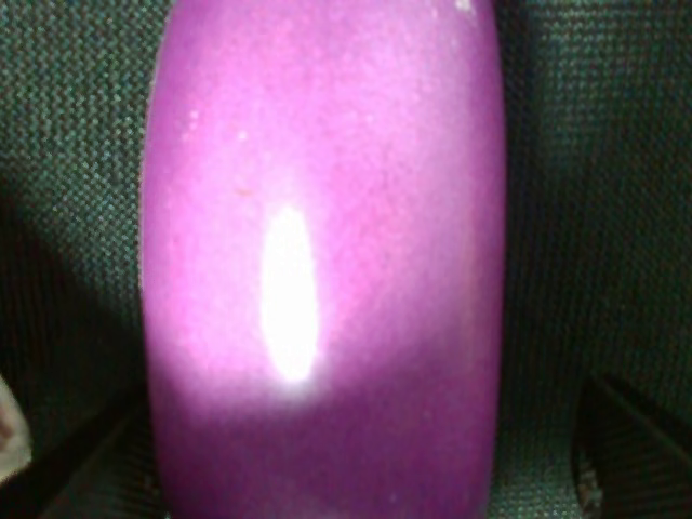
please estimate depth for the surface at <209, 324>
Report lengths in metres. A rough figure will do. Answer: 0.08 m
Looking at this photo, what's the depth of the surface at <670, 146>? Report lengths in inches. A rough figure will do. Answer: 5 in
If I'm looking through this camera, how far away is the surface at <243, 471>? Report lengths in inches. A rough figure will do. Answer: 3 in
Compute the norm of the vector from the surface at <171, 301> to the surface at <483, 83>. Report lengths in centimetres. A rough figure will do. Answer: 5 cm
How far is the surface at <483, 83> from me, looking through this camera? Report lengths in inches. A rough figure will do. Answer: 3 in
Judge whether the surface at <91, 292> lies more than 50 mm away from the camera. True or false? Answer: true
